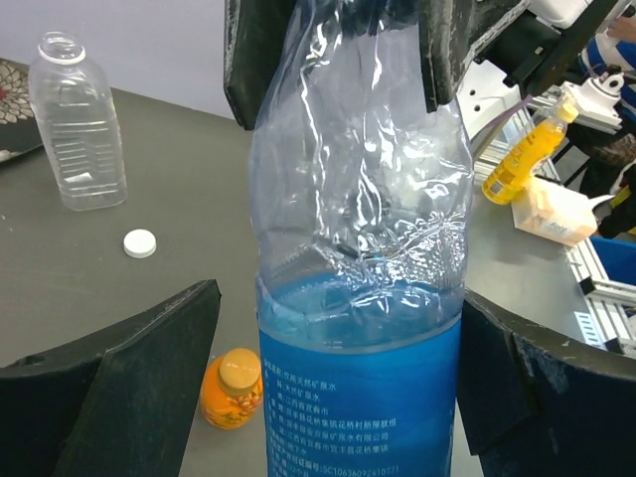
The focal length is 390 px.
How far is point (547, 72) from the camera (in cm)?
40.8
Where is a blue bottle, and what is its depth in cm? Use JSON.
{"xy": [361, 174], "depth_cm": 8.5}
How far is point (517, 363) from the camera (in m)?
0.09
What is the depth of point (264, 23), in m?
0.10
